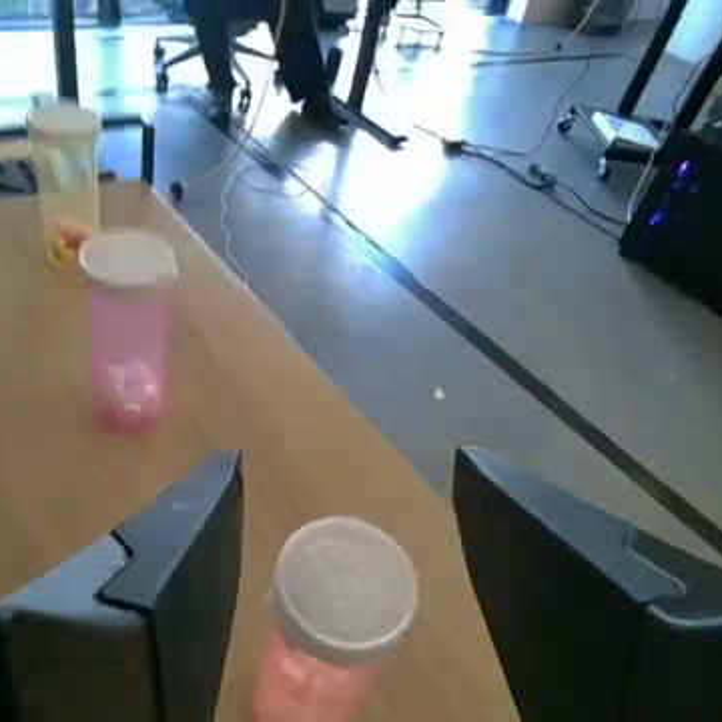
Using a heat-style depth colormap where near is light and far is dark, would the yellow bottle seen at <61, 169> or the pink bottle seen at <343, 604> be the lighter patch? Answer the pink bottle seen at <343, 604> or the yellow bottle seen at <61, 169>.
the pink bottle
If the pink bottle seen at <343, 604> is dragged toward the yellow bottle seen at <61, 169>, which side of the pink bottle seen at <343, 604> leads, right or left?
left
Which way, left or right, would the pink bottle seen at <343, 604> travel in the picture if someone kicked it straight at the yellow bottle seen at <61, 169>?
left
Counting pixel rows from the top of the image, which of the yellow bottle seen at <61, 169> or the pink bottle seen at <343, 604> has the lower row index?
the yellow bottle
